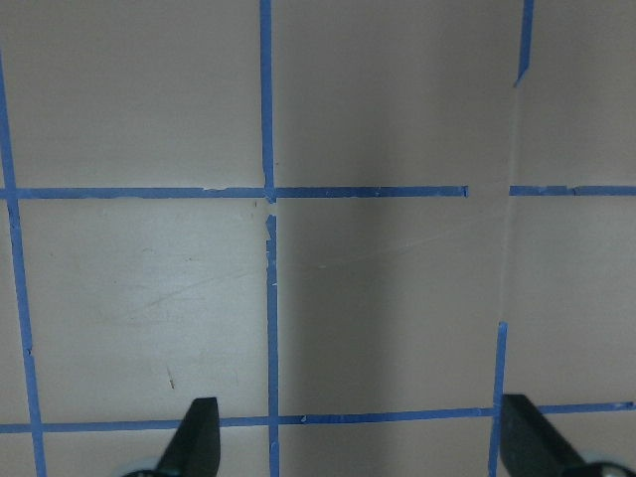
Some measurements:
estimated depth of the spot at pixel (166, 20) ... 40.9 cm.
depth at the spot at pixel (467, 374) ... 48.8 cm.
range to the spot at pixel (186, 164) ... 43.2 cm.
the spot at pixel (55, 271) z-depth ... 44.1 cm.
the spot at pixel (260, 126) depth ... 43.0 cm.
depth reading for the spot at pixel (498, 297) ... 47.6 cm.
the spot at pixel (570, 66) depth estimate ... 44.0 cm.
